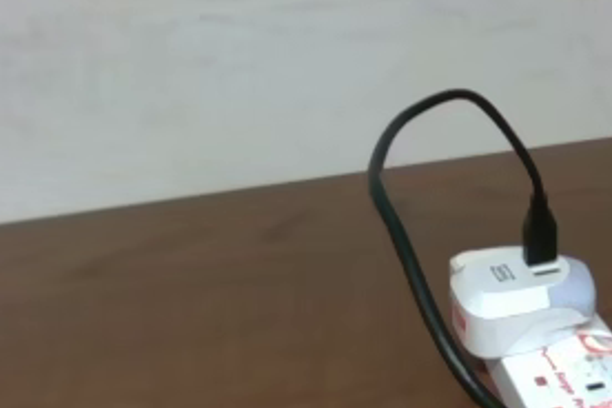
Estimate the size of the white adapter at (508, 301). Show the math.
Physical span ≈ 6.9 cm
Opposite edges: (454, 307), (593, 293)
Apparent span = √((593 - 454)² + (307 - 293)²) = 140 px
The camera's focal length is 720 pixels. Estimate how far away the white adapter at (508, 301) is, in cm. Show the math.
Depth = focal length × physical span / apparent span = 720 × 6.9 / 140 = 35.5 cm
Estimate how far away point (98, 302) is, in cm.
47.2
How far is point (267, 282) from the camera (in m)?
0.474
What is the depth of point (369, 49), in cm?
57.4
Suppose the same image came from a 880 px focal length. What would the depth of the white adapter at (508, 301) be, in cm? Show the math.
Depth = focal length × physical span / apparent span = 880 × 6.9 / 140 = 43.4 cm
